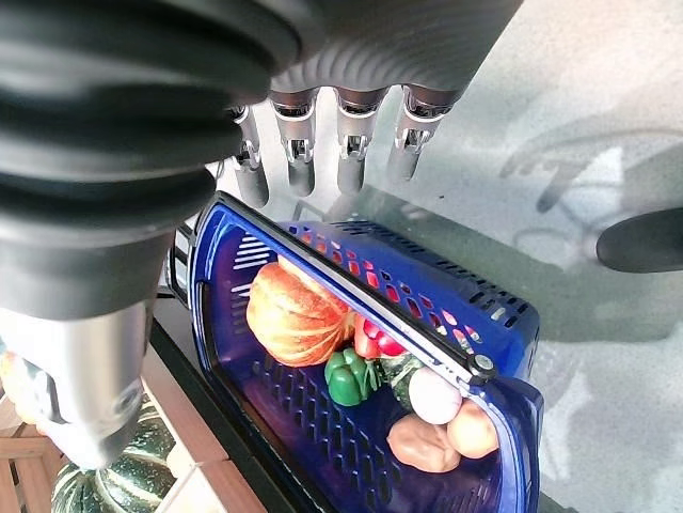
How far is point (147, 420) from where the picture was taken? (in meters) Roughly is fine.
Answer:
About 0.48 m from the camera.
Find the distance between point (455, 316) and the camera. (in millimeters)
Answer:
Point (455, 316) sits about 340 mm away.
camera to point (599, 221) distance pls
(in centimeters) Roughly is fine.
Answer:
49 cm.
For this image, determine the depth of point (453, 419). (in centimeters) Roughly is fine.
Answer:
Somewhere near 44 cm.
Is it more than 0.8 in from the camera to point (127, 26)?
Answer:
Yes
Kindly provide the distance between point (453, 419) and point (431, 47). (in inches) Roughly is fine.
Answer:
That's roughly 18 in.
